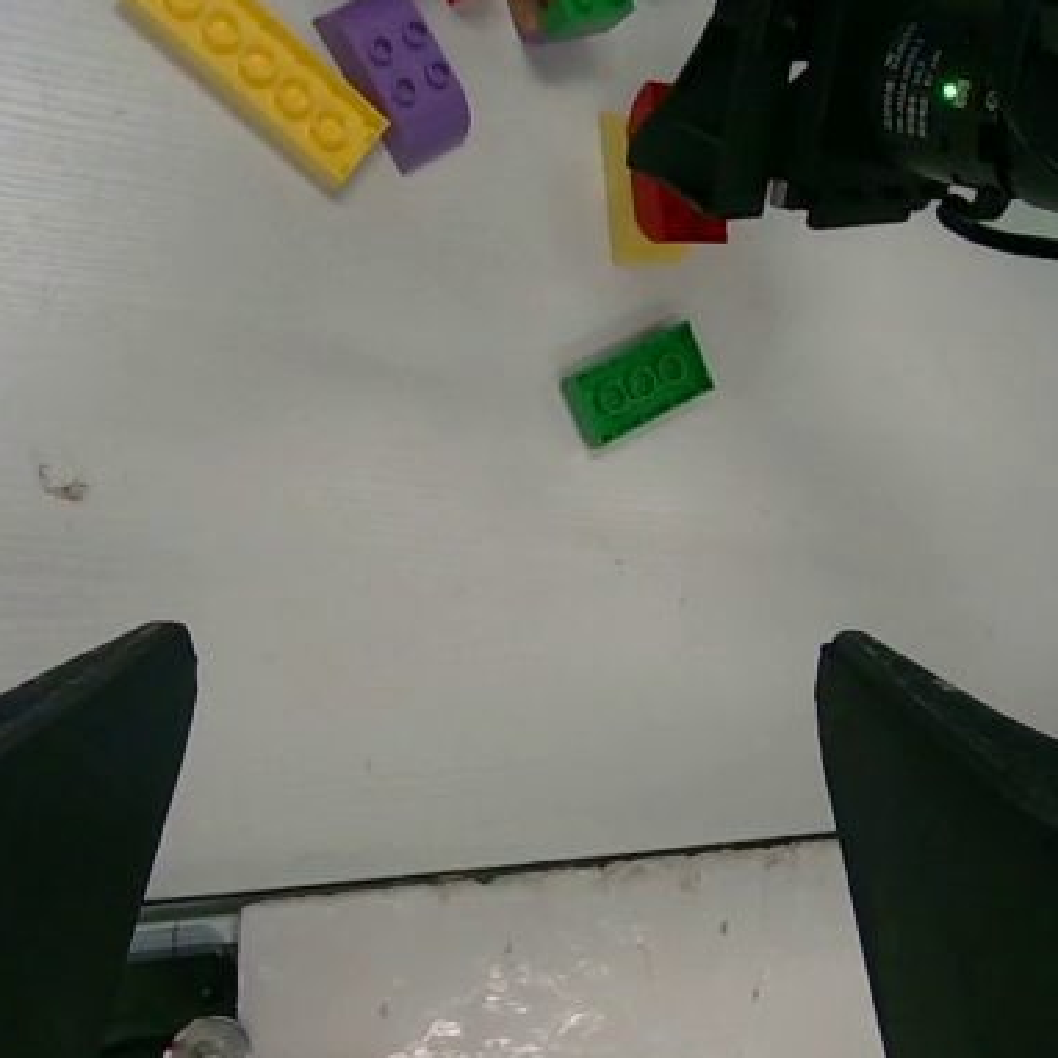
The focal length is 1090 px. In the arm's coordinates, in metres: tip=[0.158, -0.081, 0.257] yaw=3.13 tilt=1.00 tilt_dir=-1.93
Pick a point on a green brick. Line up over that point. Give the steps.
Green brick: pixel (638, 380)
Going straight down, the gripper lands at: (180, 594)
Offset right in the picture ~ 0.177 m
Offset up in the picture ~ 0.086 m
Picture right, in the arm's axes = (cos(yaw), sin(yaw)) = (cos(3.13), sin(3.13)) = (-1.000, 0.012)
Picture up, in the arm's axes = (-sin(yaw), cos(yaw)) = (-0.012, -1.000)
Move = offset right * picture right + offset up * picture up = 0.177 * (-1.000, 0.012) + 0.086 * (-0.012, -1.000) = (-0.178, -0.084) m
Target = tip + move = (0.158, -0.081) + (-0.178, -0.084) = (-0.020, -0.165) m
Length of the move = sqrt((-0.178)**2 + (-0.084)**2) = 0.197 m
Lined up before moving (within 0.02 m)? 0.197 >= 0.02, so no
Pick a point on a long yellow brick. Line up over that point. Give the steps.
Long yellow brick: pixel (250, 56)
Going straight down, the gripper lands at: (180, 594)
Offset right in the picture ~ 0.018 m
Offset up in the picture ~ 0.187 m
Picture right, in the arm's axes = (cos(yaw), sin(yaw)) = (cos(3.13), sin(3.13)) = (-1.000, 0.012)
Picture up, in the arm's axes = (-sin(yaw), cos(yaw)) = (-0.012, -1.000)
Move = offset right * picture right + offset up * picture up = 0.018 * (-1.000, 0.012) + 0.187 * (-0.012, -1.000) = (-0.020, -0.187) m
Target = tip + move = (0.158, -0.081) + (-0.020, -0.187) = (0.138, -0.268) m
Length of the move = sqrt((-0.020)**2 + (-0.187)**2) = 0.188 m
Lined up before moving (within 0.02 m)? 0.188 >= 0.02, so no
